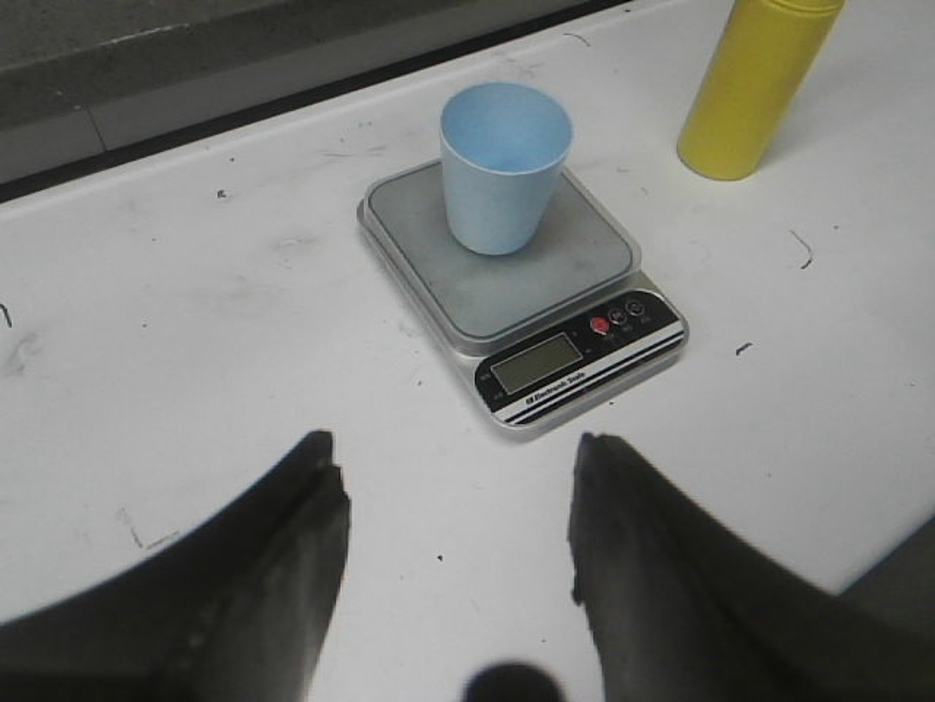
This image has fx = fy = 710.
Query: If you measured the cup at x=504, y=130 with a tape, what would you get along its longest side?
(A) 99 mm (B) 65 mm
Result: (A) 99 mm
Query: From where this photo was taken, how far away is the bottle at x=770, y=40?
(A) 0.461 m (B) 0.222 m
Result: (A) 0.461 m
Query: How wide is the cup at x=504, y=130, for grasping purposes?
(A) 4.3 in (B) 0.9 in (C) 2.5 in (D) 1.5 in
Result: (C) 2.5 in
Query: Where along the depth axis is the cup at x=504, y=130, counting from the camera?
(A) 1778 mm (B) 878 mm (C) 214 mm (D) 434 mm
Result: (D) 434 mm
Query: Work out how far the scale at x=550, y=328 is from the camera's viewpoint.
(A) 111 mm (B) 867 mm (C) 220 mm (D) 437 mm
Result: (D) 437 mm
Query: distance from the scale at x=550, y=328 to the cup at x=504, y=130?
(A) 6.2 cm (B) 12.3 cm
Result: (B) 12.3 cm
